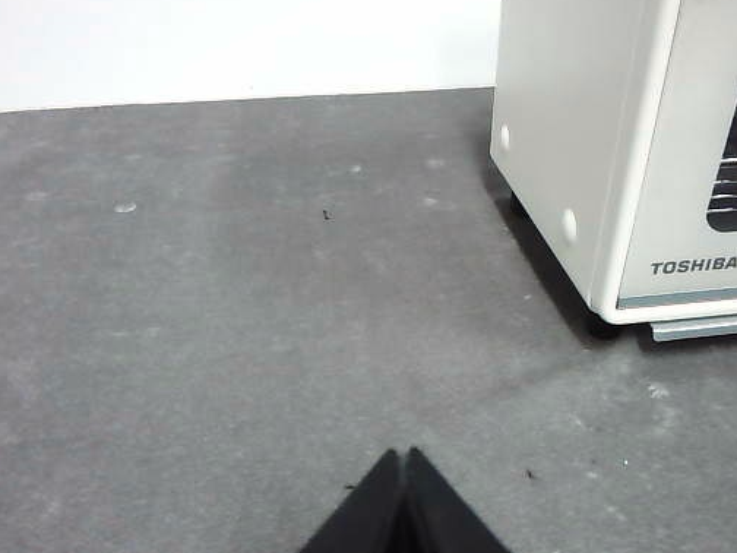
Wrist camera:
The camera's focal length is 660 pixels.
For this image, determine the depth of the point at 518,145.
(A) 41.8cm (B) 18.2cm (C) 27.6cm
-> A
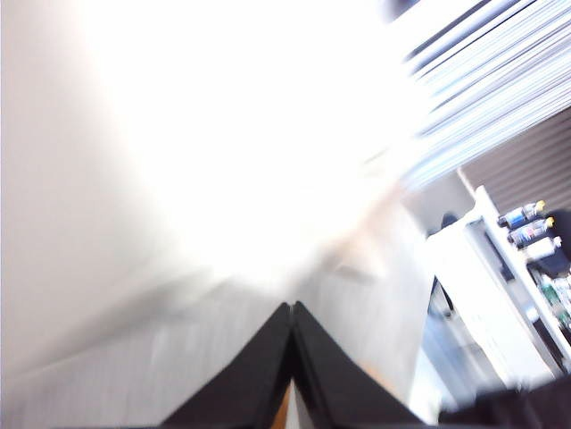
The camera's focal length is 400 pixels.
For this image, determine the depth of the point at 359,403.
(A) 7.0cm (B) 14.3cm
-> A
